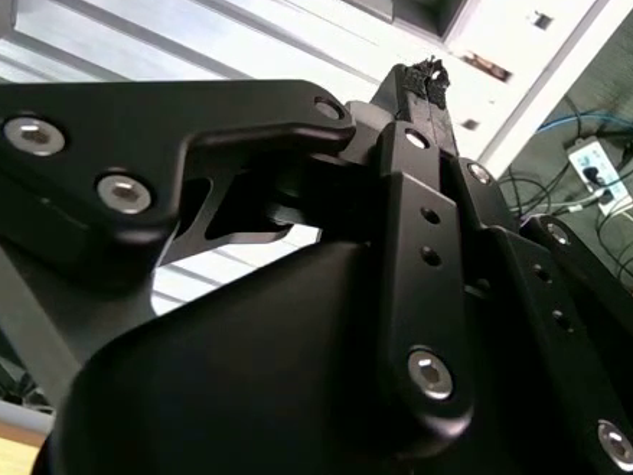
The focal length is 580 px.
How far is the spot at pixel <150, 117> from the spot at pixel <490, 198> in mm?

75 millimetres

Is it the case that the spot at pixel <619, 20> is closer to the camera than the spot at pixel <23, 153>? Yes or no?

no

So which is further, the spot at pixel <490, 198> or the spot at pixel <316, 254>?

the spot at pixel <490, 198>

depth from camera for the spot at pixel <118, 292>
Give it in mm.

81 millimetres

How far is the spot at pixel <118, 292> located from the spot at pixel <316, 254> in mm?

29 millimetres

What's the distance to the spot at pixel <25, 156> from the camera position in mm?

76 millimetres

